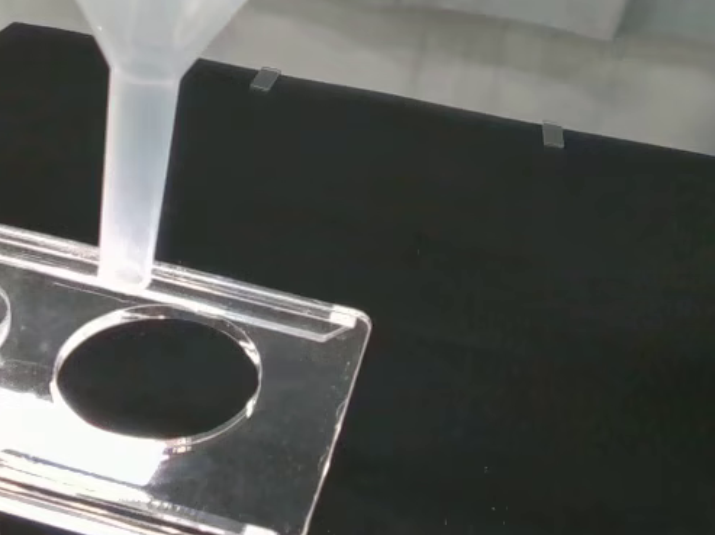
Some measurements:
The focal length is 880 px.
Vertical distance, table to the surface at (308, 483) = 18.7 centimetres
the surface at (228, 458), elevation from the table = 18.6 centimetres
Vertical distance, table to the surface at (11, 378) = 18.4 centimetres
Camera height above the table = 32.8 centimetres
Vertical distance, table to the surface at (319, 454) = 18.7 centimetres
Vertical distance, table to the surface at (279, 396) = 18.6 centimetres
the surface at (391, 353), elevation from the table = 0.0 centimetres
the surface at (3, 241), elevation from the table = 18.7 centimetres
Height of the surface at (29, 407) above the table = 18.4 centimetres
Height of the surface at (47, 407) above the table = 18.5 centimetres
